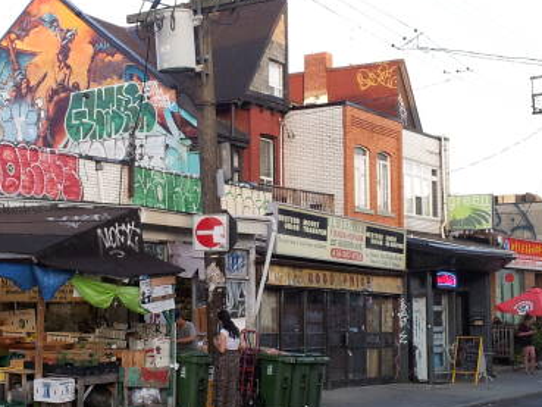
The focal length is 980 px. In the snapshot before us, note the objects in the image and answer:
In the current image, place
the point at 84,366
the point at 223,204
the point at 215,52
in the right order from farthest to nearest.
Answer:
the point at 215,52
the point at 223,204
the point at 84,366

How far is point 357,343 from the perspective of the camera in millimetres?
25667

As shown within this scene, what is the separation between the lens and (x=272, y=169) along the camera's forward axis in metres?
28.5

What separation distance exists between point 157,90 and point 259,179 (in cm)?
409

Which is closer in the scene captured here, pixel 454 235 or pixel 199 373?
pixel 199 373

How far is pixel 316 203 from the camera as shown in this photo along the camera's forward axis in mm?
27073

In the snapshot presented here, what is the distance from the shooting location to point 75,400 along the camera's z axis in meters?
15.0

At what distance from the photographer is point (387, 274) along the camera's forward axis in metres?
27.4

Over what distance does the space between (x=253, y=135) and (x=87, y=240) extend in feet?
43.2

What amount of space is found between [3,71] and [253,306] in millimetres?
12997

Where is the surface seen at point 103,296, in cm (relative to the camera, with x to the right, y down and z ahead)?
(-262, 145, 1515)

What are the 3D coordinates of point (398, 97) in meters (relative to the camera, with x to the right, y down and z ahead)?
(4.21, -3.51, 33.02)

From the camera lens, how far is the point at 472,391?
24.5 metres

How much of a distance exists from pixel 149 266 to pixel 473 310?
17852 mm

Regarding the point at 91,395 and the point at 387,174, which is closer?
the point at 91,395

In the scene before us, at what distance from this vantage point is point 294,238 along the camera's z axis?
893 inches

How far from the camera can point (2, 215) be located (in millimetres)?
16318

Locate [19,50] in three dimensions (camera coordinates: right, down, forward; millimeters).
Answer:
(-7484, -4564, 28712)

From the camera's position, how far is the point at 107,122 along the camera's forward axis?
25.8 metres

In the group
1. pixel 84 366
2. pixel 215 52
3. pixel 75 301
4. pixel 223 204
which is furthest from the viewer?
pixel 215 52

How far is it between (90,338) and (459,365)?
1538 cm

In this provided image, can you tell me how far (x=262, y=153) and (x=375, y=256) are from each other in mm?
4543

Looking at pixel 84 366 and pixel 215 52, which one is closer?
pixel 84 366
